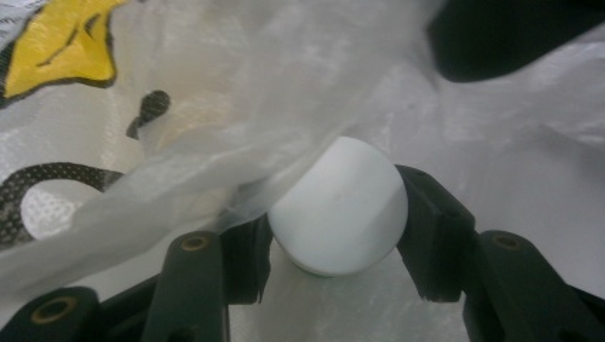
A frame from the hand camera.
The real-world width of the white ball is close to 0.034m.
